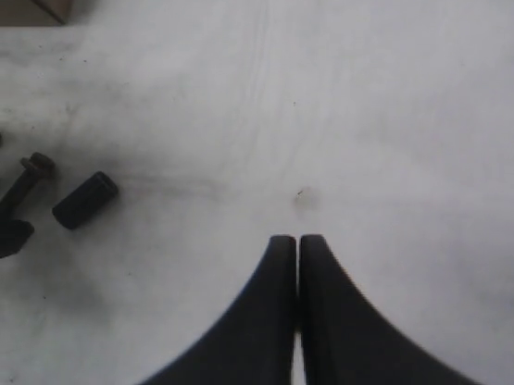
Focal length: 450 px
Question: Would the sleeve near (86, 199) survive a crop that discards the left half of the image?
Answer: no

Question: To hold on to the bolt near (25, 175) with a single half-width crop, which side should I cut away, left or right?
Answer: right

